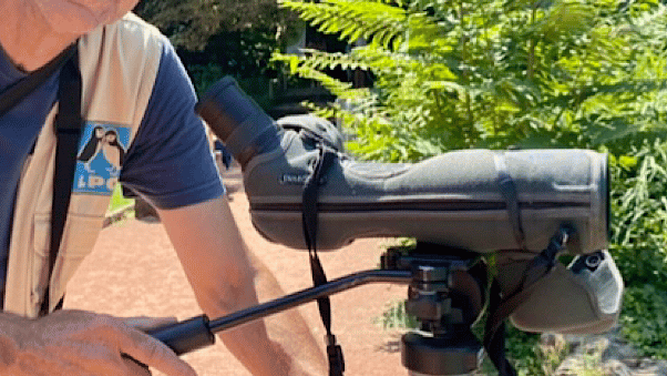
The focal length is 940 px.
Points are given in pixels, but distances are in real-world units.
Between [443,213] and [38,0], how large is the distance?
0.88 meters

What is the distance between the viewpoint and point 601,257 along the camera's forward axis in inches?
60.7

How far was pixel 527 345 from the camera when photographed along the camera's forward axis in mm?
5702

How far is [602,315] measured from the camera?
149 centimetres

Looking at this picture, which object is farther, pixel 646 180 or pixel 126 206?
pixel 126 206

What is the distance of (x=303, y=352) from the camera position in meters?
2.01

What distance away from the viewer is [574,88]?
18.2 feet

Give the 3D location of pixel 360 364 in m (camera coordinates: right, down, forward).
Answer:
(0.16, 1.08, 5.86)

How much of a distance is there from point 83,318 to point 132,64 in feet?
2.55

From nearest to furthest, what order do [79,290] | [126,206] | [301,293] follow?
[301,293]
[79,290]
[126,206]

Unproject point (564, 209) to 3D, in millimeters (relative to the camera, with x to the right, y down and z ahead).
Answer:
(305, 27, 1298)

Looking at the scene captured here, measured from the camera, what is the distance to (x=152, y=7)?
78.3ft

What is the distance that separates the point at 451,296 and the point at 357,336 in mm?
5036

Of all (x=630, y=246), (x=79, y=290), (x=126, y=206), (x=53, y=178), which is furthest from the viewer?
(x=126, y=206)

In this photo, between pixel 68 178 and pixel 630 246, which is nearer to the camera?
pixel 68 178

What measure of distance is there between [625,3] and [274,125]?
5216 millimetres

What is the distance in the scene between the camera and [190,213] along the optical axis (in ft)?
6.89

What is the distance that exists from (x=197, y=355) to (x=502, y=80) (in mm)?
2665

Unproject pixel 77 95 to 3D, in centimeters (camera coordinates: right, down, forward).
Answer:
(-51, -18, 183)

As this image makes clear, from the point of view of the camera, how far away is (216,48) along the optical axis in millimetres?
25798

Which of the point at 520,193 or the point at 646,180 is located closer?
the point at 520,193

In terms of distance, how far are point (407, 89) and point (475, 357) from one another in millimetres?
4383

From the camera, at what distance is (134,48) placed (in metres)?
1.96
